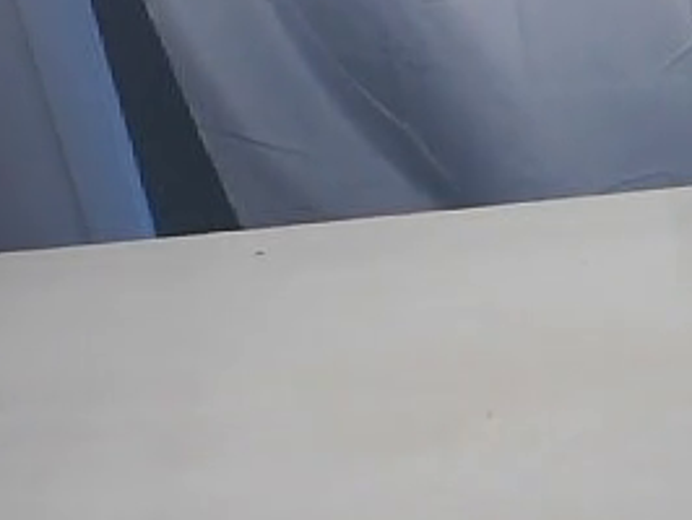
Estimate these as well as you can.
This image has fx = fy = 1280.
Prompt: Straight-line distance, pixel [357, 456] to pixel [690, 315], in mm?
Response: around 165 mm

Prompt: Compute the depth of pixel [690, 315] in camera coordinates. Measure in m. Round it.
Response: around 0.55 m

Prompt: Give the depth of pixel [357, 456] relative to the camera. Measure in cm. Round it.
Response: around 50 cm

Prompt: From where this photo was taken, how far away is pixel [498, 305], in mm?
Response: around 593 mm

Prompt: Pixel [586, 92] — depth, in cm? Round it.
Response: around 84 cm

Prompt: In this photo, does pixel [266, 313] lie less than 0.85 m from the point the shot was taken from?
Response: yes

